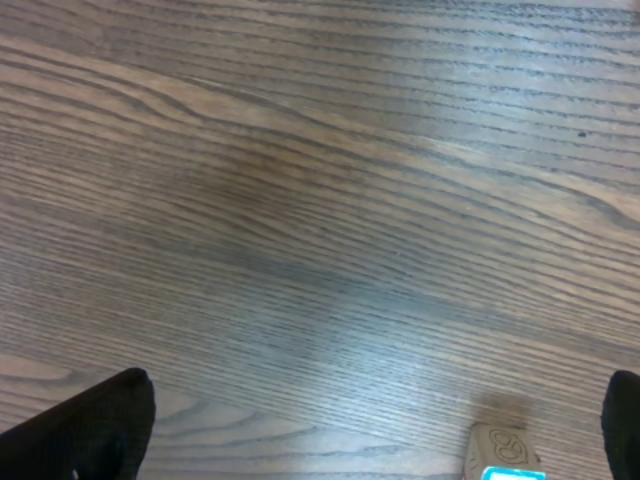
The blue block seen at (511, 459) — how much sideways and how much up or down to line up?
a. left by 71 millimeters; down by 124 millimeters
b. right by 71 millimeters; up by 124 millimeters
c. right by 71 millimeters; down by 124 millimeters
d. left by 71 millimeters; up by 124 millimeters
Answer:
c.
Please report the distance between the lens and the blue block seen at (511, 459).
a. 371 millimeters
b. 219 millimeters
c. 628 millimeters
d. 129 millimeters
Answer:
b.
